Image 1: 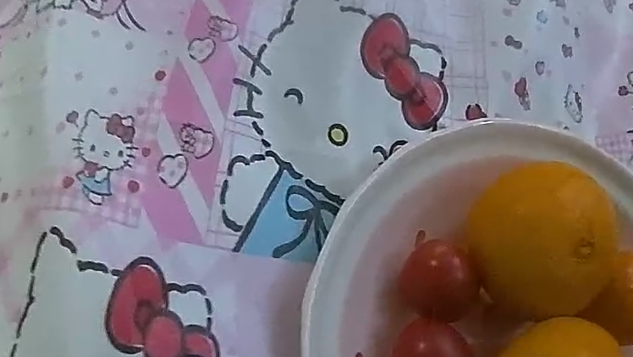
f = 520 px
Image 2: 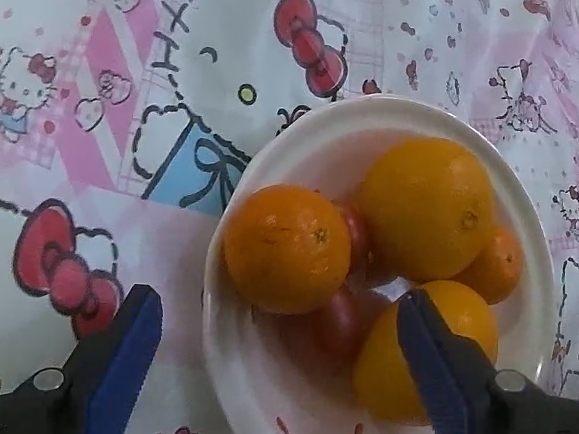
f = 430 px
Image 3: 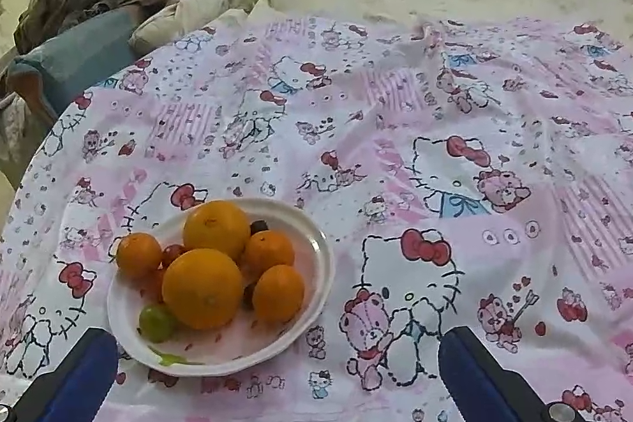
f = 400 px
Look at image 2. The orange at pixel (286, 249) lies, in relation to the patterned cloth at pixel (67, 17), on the right side of it in the image.
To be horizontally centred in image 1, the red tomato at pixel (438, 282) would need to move left.
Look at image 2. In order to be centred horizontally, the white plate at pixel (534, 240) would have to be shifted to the left.
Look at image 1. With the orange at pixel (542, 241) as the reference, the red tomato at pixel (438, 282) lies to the left in the picture.
